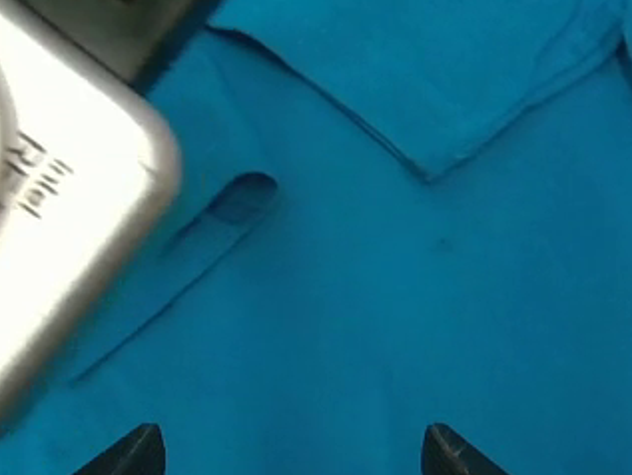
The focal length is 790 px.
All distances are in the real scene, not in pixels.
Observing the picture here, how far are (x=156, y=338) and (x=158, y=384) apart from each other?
1.5 centimetres

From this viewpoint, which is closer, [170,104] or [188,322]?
[188,322]

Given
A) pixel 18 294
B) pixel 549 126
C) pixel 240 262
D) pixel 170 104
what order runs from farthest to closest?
pixel 170 104, pixel 240 262, pixel 549 126, pixel 18 294

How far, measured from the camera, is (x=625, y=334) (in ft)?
0.671

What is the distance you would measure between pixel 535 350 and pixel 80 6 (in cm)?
17.1

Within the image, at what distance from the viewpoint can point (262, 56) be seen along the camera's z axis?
27.0cm

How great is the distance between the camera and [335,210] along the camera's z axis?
245 millimetres

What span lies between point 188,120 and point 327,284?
0.076 meters

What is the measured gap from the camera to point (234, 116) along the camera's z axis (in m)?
0.261

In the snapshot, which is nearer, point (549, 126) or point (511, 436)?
point (511, 436)

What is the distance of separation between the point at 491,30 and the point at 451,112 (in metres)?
0.027

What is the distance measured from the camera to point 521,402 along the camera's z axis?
20.9 cm

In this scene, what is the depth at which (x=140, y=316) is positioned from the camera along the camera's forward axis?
0.843ft

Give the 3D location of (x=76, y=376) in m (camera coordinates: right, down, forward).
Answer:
(-0.081, 0.047, 0.259)

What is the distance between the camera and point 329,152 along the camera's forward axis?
25.2 cm

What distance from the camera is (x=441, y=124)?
0.779 ft

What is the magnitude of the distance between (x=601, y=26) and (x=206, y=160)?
0.124 meters

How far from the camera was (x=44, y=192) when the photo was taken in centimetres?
6.6

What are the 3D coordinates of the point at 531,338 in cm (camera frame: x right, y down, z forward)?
(5.9, 2.8, 21.3)

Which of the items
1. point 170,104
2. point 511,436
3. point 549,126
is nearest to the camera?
point 511,436

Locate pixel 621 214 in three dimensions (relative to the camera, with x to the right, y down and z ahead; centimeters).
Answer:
(8.2, -0.6, 21.4)

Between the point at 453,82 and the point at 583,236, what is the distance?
0.198 feet

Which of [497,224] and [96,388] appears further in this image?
[96,388]
